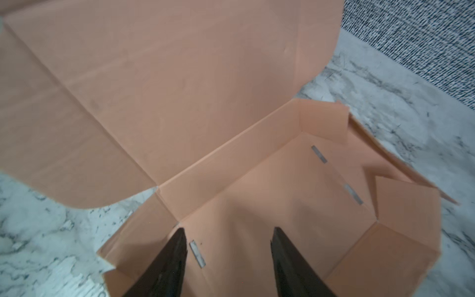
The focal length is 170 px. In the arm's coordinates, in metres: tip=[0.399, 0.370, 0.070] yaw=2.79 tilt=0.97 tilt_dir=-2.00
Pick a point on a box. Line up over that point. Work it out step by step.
Box: at (147, 91)
Going straight down, the gripper lands at: (225, 239)
Offset right in the picture ≈ -0.045 m
Offset up in the picture ≈ 0.057 m
Picture right, in the arm's axes = (cos(yaw), sin(yaw)) = (cos(2.79), sin(2.79)) = (-0.939, 0.344)
Picture up, in the arm's axes = (-sin(yaw), cos(yaw)) = (-0.344, -0.939)
Move = offset right × picture right + offset up × picture up = -0.045 × (-0.939, 0.344) + 0.057 × (-0.344, -0.939) = (0.023, -0.069) m
New position = tip + move = (0.399, 0.370) + (0.023, -0.069) = (0.422, 0.301) m
Distance to move = √(0.023² + (-0.069)²) = 0.073 m
Already lined up (within 0.02 m)? 0.073 ≥ 0.02, so no
